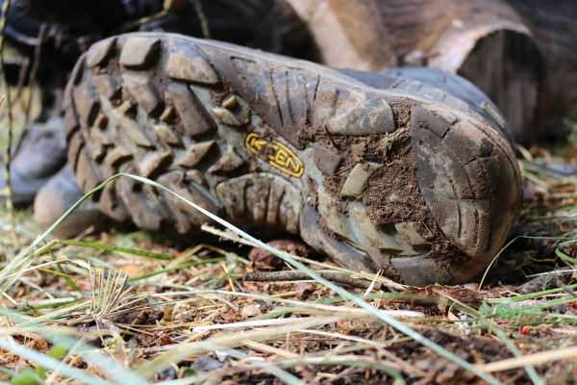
Operator: What size is the hiking boot near (x=292, y=153) along its longest edge? Measure in centimetres.
Robot: 28.5
Operator: the keen logo near (x=275, y=155) how wide
Measure in centimetres.
Robot: 1.5
Operator: Not the length, the width: how wide is the hiking boot near (x=292, y=153)? Measure in centimetres.
Robot: 10.5
Operator: What's the biggest dimension of the keen logo near (x=275, y=155)? Measure in centimetres.
Robot: 4.2
Operator: From this vantage point, how far off is the keen logo near (x=275, y=155)? Measure in centimetres.
Robot: 56.2
Operator: Let me know the depth of the hiking boot near (x=292, y=153). Measure in centimetres.
Robot: 55.4
